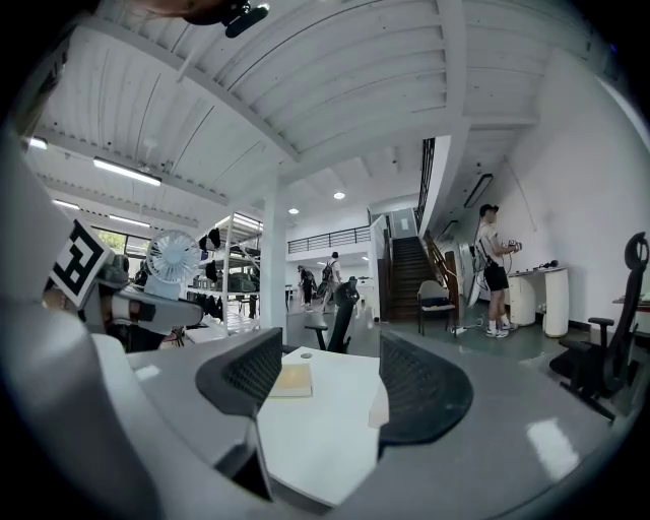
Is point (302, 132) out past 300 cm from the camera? no
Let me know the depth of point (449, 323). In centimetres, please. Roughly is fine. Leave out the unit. 212
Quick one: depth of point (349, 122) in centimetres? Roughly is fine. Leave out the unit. 145
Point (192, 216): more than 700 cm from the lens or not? no
